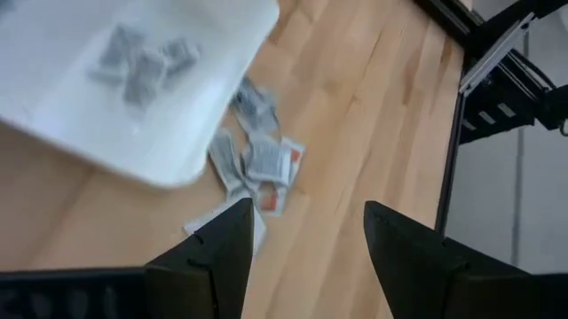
Q1. The surface at (250, 251): more than 200 millimetres from the lens or not?
[A] Yes
[B] No
A1. [B]

Q2. Compare the surface at (65, 134) with the surface at (215, 82): which one is closer to the camera?
[A] the surface at (215, 82)
[B] the surface at (65, 134)
A2. [B]

Q3. Measure the surface at (429, 183) to the surface at (547, 209), straight line.
[A] 2476 millimetres
[B] 1383 millimetres
[C] 4431 millimetres
[D] 7931 millimetres
A3. [A]

Q4. How far are the surface at (489, 58) and the surface at (250, 251) from each other?
[A] 813 millimetres
[B] 575 millimetres
A4. [B]

Q5. What's the length of the vector from the surface at (255, 31) to the surface at (215, 82)?
[A] 30 millimetres
[B] 65 millimetres
A5. [B]

Q6. Compare the depth of the surface at (547, 209) and the surface at (429, 183); which is closer to the camera?
[A] the surface at (547, 209)
[B] the surface at (429, 183)
A6. [B]

Q7. Out of the surface at (255, 31) and the surface at (489, 58), which is closer in?
[A] the surface at (255, 31)
[B] the surface at (489, 58)
A7. [A]

